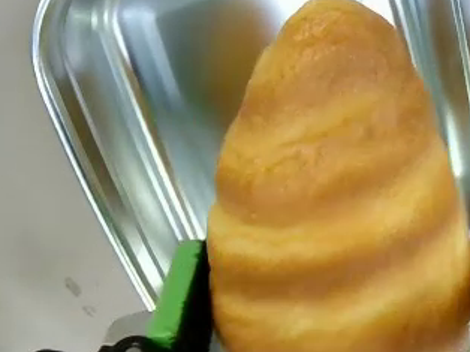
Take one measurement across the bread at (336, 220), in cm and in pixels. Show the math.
Real span ≈ 6.1 cm
Edge pixels: (208, 228), (465, 213)
Span in the image = sqrt((465 - 208)^2 + (228 - 213)^2) = 257 px
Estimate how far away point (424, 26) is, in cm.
19.1
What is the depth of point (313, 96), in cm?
11.2
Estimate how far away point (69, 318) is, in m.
0.223
